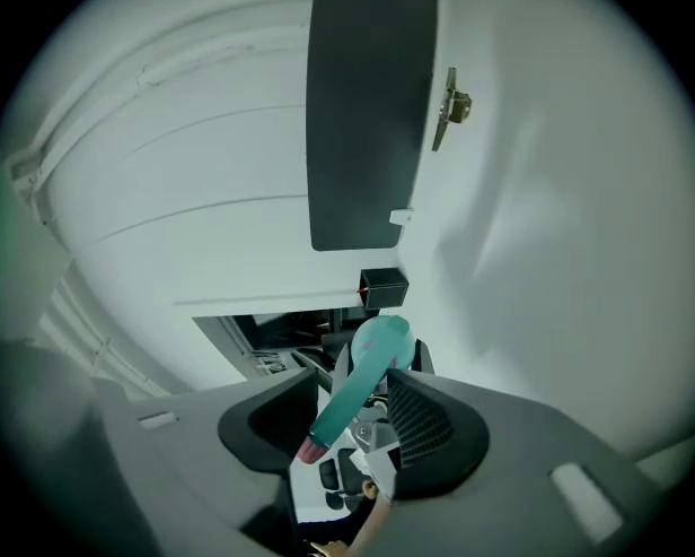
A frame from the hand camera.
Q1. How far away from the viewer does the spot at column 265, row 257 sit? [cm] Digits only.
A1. 66.1

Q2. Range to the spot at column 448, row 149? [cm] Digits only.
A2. 24.0

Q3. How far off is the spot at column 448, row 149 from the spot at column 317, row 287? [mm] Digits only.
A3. 711

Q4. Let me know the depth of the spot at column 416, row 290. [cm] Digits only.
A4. 40.9

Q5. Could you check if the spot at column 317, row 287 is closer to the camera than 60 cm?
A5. no

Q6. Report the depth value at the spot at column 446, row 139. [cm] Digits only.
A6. 23.8

